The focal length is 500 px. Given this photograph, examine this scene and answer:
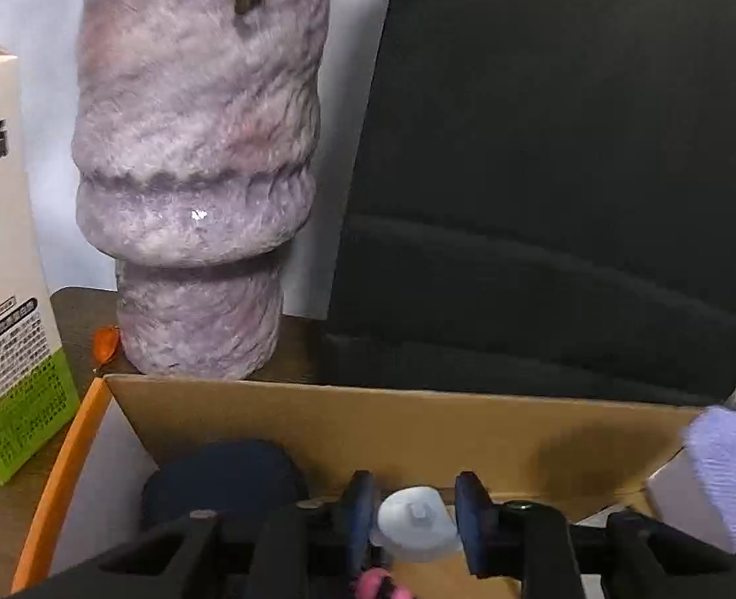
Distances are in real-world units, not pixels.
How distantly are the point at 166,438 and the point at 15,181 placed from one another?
5.19 inches

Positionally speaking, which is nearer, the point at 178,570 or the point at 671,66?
the point at 178,570

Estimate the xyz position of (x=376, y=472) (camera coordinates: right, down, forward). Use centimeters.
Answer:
(0.3, 8.1, 22.4)

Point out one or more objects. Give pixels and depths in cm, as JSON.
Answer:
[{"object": "box", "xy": [397, 411], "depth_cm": 20.4}, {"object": "white cap", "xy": [414, 522], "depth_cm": 12.8}]

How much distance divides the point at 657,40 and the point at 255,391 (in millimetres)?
222

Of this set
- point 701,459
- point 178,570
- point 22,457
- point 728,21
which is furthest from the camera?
point 22,457

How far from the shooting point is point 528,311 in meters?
0.232

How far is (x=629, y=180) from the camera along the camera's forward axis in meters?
0.193

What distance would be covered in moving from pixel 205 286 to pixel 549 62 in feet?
0.619

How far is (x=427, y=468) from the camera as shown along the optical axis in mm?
226

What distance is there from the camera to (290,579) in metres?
0.068

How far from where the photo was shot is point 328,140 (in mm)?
296

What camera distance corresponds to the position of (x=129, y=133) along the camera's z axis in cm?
17.8

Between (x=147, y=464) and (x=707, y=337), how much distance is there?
292 mm

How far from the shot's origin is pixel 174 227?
0.201 meters

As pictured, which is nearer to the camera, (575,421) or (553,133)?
(553,133)

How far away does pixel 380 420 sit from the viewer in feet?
0.677

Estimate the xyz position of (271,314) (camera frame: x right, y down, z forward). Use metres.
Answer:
(-0.057, 0.008, 0.287)
